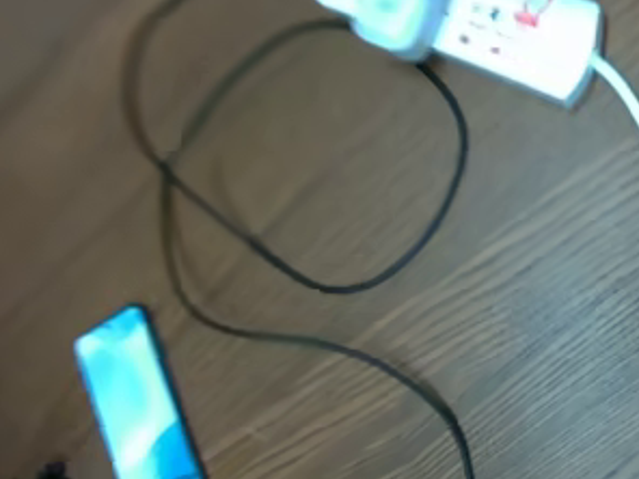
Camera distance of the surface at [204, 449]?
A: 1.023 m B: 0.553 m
B
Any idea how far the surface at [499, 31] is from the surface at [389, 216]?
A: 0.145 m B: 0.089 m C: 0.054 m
A
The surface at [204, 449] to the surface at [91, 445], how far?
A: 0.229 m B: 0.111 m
B
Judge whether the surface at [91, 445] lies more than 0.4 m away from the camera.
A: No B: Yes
B
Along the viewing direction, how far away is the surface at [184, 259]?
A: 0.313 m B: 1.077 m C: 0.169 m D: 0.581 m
D
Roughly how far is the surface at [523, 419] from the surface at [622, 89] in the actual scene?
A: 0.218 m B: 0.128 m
A
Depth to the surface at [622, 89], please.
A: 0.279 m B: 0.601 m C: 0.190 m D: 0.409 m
D
